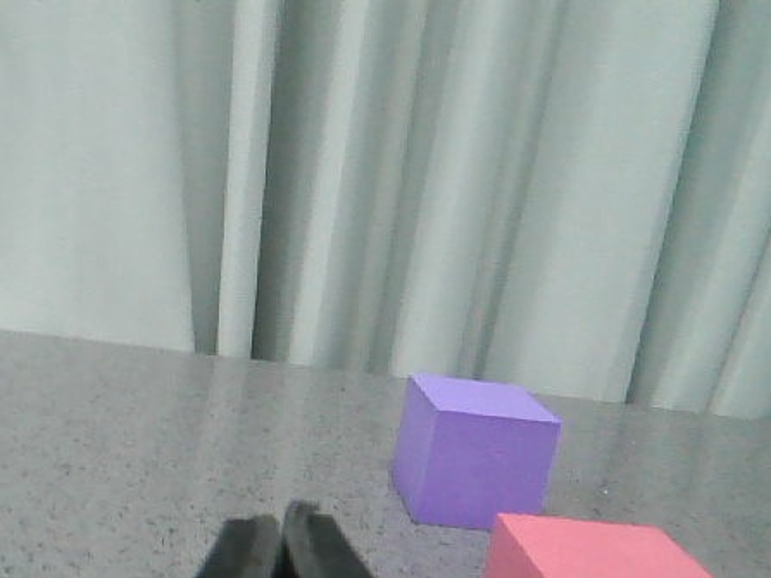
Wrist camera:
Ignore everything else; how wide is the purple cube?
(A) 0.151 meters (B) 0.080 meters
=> (B) 0.080 meters
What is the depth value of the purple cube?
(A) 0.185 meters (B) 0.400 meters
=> (B) 0.400 meters
